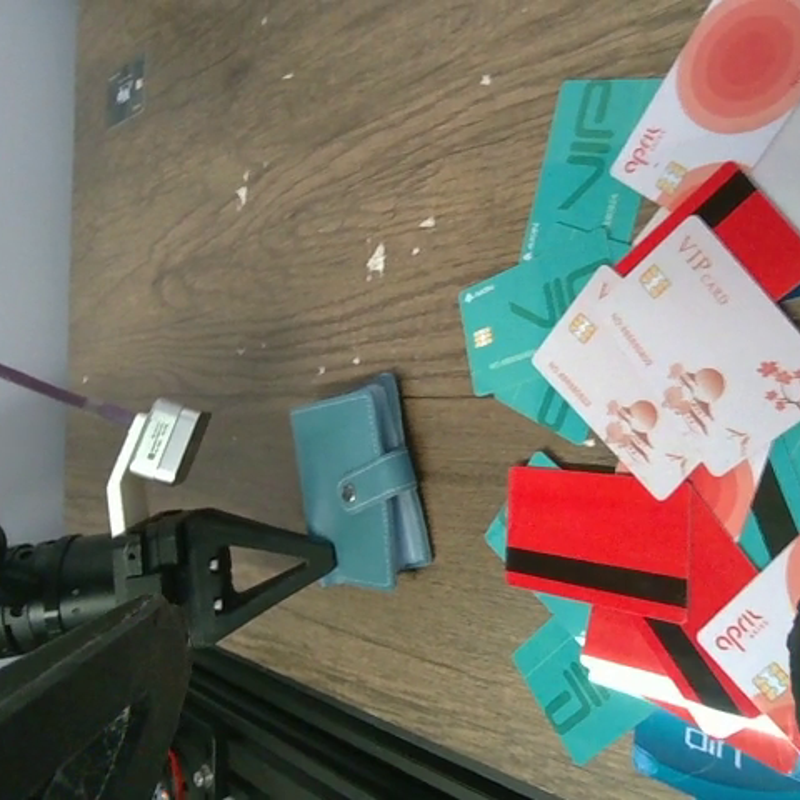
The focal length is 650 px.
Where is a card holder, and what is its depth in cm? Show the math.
Position in the image: (354, 459)
Edges: (339, 396), (379, 587)
Size in the image = √((379 - 339)² + (587 - 396)²) = 195 px
Physical size ≈ 10.4 cm
Distance from the camera = focal length × physical size / size in the image = 650 × 10.4 / 195 = 34.7 cm
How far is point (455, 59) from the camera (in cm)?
33.4
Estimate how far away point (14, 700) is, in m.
0.063
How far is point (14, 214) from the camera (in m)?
0.706
